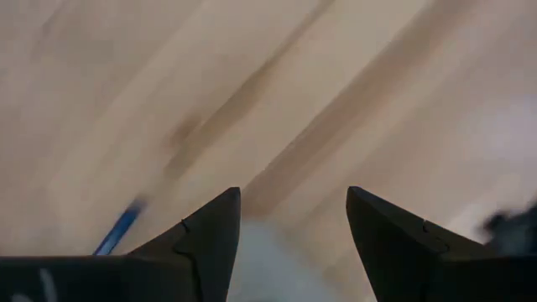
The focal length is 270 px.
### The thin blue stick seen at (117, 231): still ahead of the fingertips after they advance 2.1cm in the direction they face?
yes

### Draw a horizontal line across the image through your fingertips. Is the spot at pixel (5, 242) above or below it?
below

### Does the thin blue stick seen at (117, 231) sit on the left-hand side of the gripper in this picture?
yes

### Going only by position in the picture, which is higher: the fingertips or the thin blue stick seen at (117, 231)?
the fingertips

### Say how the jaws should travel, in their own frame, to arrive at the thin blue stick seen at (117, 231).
left by 10.7cm; down by 4.9cm; forward by 4.7cm

